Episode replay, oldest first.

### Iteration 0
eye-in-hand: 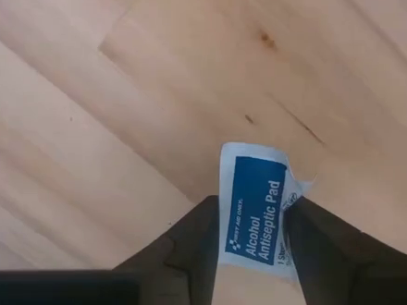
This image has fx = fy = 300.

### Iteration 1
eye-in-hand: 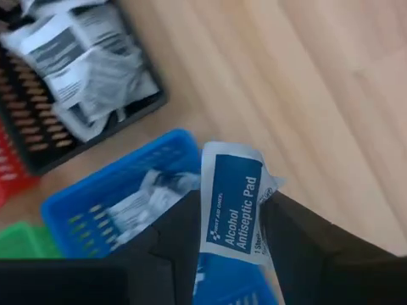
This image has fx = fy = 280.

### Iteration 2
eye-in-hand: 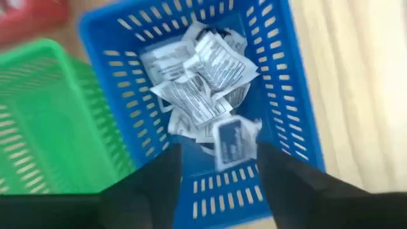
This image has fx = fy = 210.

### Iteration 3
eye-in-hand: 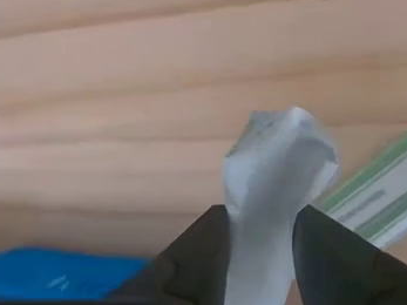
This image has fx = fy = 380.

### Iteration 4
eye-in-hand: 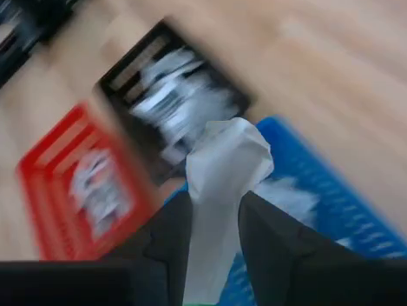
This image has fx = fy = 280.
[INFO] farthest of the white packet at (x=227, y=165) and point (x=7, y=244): Point (x=7, y=244)
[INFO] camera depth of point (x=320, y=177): 7.9 inches
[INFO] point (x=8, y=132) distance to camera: 17.6 inches
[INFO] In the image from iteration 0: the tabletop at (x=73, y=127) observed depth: 4.8 inches
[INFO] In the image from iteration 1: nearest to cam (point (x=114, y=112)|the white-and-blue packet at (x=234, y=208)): The white-and-blue packet at (x=234, y=208)
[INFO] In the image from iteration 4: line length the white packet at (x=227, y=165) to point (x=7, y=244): 15.4 inches
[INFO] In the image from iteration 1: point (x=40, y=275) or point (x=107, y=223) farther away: Point (x=107, y=223)
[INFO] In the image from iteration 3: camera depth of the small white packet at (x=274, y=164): 4.1 inches
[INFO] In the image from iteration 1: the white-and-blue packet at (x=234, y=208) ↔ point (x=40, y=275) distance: 3.0 inches
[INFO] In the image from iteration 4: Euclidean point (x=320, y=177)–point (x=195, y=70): 6.3 inches
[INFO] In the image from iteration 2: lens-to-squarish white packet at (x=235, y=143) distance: 6.6 inches
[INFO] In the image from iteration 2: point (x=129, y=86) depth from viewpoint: 5.5 inches
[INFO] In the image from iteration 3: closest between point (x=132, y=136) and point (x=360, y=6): Point (x=360, y=6)
